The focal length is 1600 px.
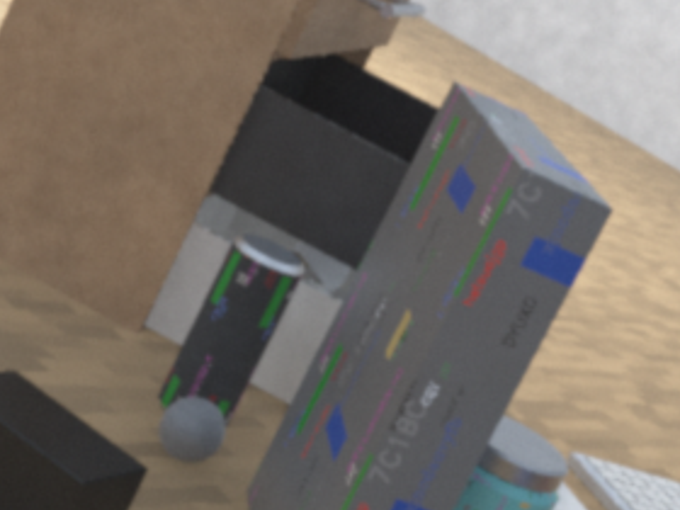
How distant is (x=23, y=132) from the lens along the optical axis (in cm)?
123.8

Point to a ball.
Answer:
(193, 431)

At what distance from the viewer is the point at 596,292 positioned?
7.201ft

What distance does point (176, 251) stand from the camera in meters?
1.226

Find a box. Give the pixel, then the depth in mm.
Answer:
(414, 382), 825 mm

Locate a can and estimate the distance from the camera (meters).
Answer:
[234, 324], 1.095 meters

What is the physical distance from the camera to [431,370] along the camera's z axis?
0.824 meters

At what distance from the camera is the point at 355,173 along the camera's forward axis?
1.196 m
